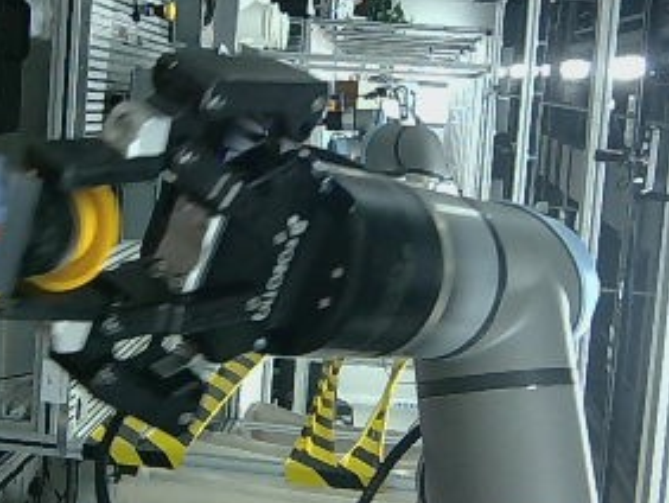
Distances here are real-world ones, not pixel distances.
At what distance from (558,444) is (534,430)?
0.041 ft

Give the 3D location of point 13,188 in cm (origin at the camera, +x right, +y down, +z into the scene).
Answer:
(-10.0, -1.9, 33.5)

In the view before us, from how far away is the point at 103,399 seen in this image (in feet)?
1.333

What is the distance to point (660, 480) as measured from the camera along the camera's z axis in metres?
1.411

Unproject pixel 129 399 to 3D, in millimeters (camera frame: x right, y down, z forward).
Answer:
(-77, 56, 412)

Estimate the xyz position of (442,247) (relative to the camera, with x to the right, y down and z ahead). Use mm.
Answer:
(44, -2, 461)

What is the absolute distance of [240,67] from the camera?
0.378m

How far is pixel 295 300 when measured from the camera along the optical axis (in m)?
0.419

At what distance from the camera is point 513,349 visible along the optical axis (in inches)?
19.62

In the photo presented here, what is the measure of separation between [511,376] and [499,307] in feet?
0.102

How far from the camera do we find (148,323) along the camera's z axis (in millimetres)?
388

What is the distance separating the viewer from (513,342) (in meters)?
0.499

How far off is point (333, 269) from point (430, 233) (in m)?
0.056

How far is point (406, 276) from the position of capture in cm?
44.6

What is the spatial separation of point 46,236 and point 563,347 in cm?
25.7

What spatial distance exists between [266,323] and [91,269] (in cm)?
7.6

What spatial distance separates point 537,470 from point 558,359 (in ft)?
0.167

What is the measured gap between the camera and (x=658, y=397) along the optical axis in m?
1.408
